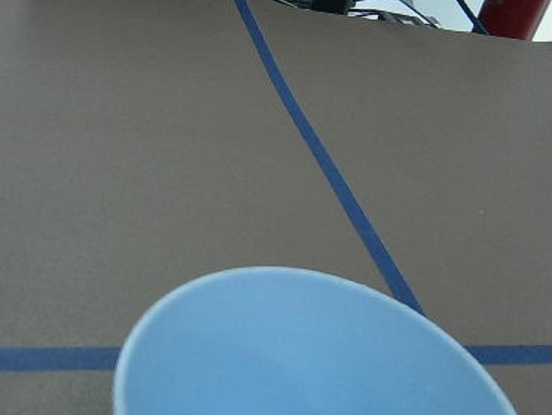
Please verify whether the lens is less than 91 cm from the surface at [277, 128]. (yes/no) yes
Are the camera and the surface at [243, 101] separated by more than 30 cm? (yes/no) yes
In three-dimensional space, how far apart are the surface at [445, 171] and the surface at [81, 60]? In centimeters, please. 22.7 cm
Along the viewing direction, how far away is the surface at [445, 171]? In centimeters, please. 40.4 cm
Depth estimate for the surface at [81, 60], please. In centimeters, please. 41.3 cm
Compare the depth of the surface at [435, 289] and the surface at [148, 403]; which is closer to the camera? the surface at [148, 403]
